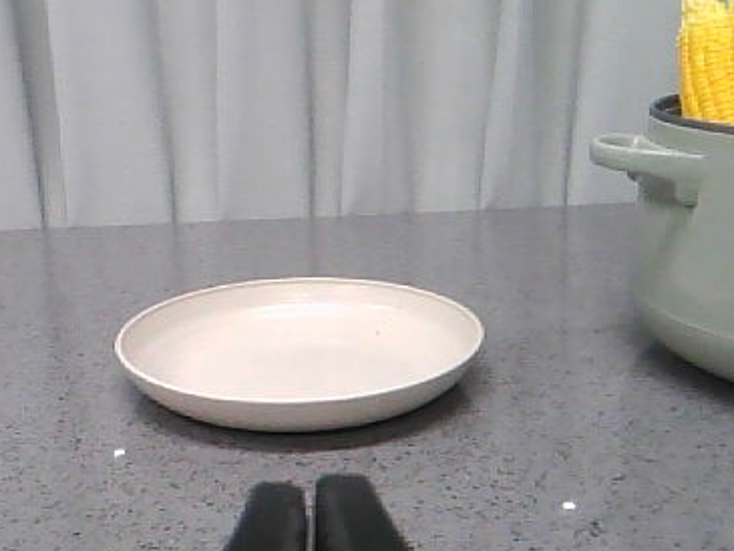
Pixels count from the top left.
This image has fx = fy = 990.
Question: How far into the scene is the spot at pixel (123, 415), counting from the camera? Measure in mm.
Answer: I'd estimate 503 millimetres.

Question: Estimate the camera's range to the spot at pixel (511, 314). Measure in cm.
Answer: Roughly 64.9 centimetres from the viewpoint.

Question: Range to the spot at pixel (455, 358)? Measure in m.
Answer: The camera is 0.533 metres from the spot at pixel (455, 358).

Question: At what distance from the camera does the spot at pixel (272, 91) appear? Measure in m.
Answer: 0.907 metres from the camera.

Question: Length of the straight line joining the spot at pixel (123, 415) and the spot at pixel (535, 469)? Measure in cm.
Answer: Around 20.7 centimetres.

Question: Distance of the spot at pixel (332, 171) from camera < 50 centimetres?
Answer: nope

